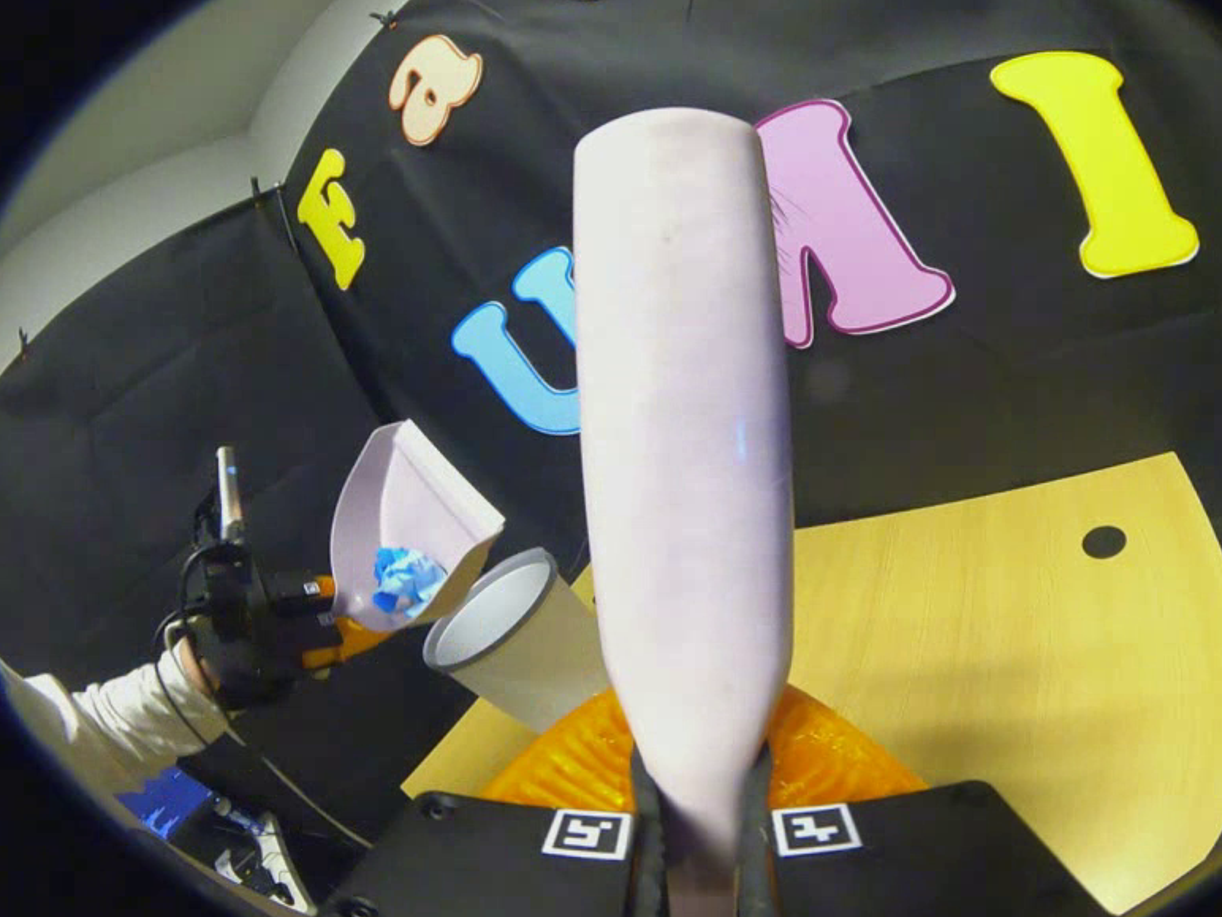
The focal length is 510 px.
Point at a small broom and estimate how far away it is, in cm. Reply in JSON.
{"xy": [683, 455], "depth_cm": 8.1}
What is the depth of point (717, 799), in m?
0.083
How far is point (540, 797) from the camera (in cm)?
7.2
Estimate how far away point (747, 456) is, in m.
0.083
